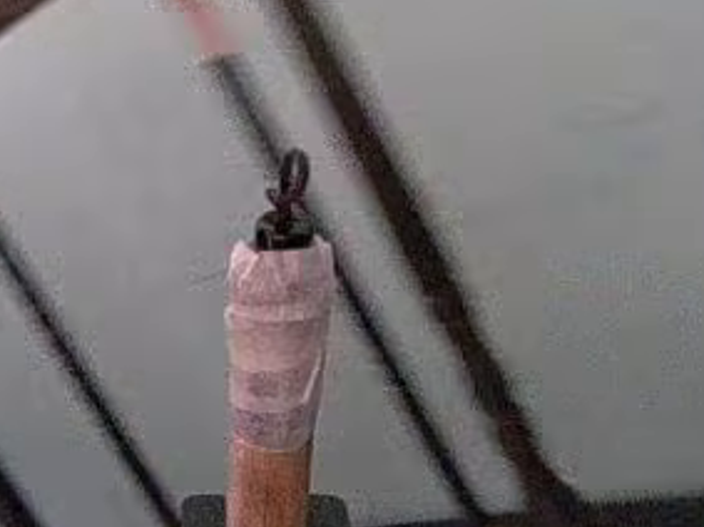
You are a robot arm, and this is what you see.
Question: Please tell me the depth of the spot at [396, 336] as seen from the camera. Measure in cm. A rough figure will do.
Answer: 51

Question: Is the tan handle at [272, 438] or the spot at [463, 50] the nearer one?
Answer: tan handle at [272, 438]

Question: How far is the spot at [416, 229] from where the picture was taken in cm? A rough figure will do.
Answer: 26

Question: Taking 32cm as the threshold, is the spot at [590, 68] beyond it from the camera? Write 1 for yes and 0 for no.
Answer: 1

